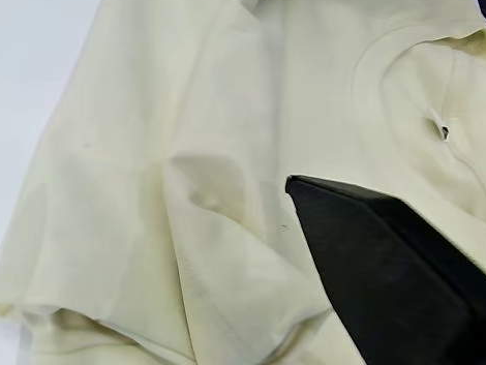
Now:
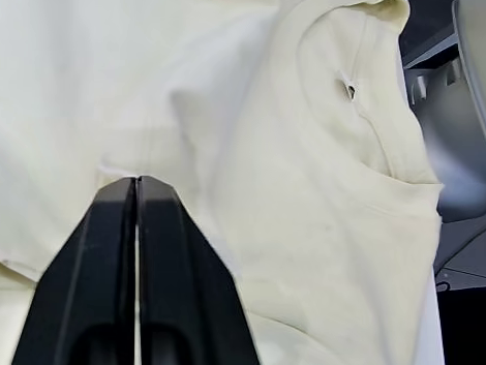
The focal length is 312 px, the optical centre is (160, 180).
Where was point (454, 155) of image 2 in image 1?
out of view
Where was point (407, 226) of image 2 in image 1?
out of view
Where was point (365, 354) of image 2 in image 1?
out of view
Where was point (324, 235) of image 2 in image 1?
hidden
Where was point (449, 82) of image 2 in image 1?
out of view
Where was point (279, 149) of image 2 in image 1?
hidden
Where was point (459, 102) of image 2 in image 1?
out of view
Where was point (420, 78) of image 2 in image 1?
out of view
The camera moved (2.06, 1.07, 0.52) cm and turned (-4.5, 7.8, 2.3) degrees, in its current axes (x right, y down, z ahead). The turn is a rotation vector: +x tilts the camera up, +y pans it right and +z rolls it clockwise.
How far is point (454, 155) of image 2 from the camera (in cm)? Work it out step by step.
Same point in image 1: out of view, so can't triangulate
Depth by eye: about 20.7 cm
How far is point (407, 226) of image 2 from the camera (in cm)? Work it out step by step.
Same point in image 1: out of view, so can't triangulate
Depth by eye: about 16.3 cm
